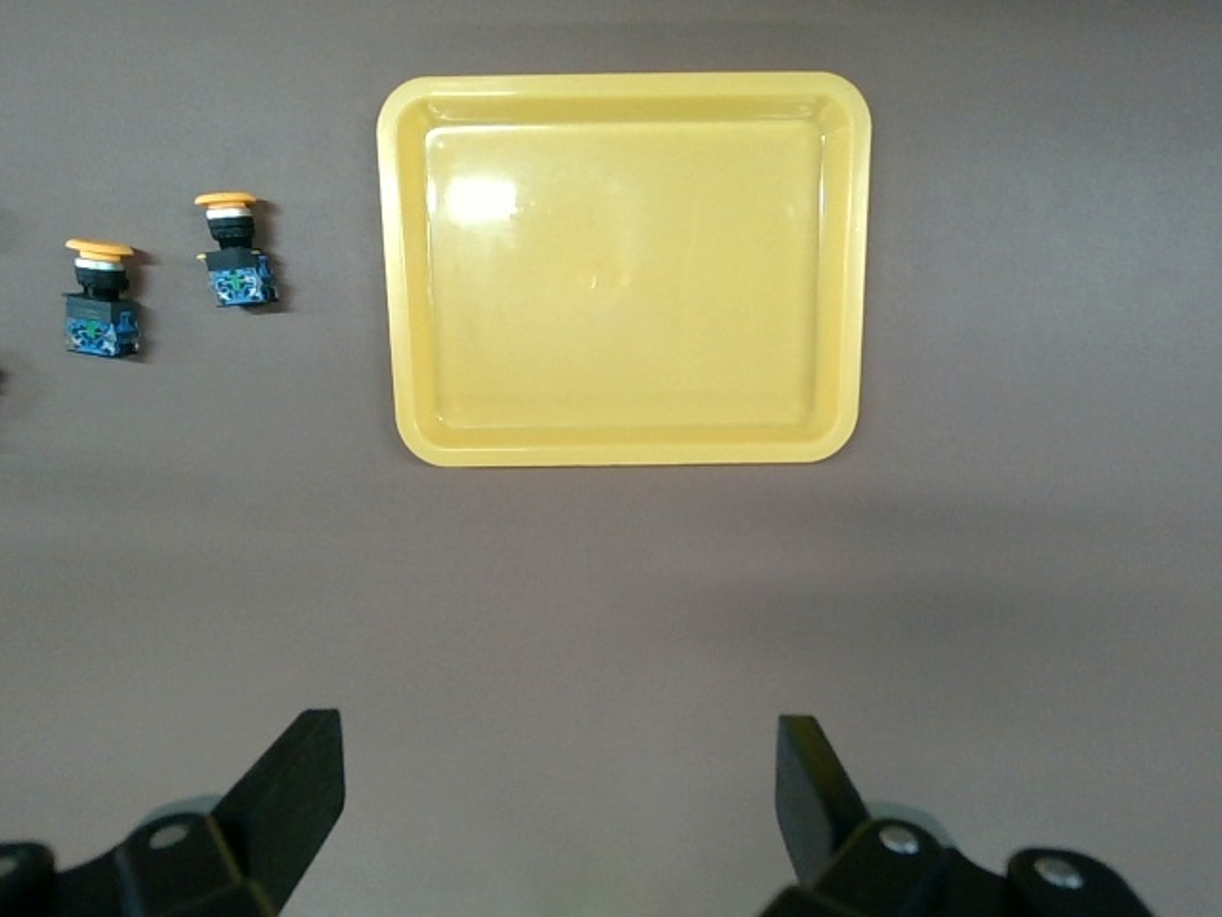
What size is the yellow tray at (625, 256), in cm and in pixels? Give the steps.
True span ≈ 33.7 cm
Opposite edges: (388, 272), (863, 265)
Apparent span = √((863 - 388)² + (272 - 265)²) = 475 px
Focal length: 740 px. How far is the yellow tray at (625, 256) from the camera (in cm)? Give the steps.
Depth = focal length · true span / apparent span = 740 · 33.7 / 475 = 52.5 cm
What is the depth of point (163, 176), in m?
0.533
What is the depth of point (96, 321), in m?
0.524
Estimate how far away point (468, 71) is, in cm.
51.8
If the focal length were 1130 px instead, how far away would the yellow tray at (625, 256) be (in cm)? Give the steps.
Depth = focal length · true span / apparent span = 1130 · 33.7 / 475 = 80.2 cm
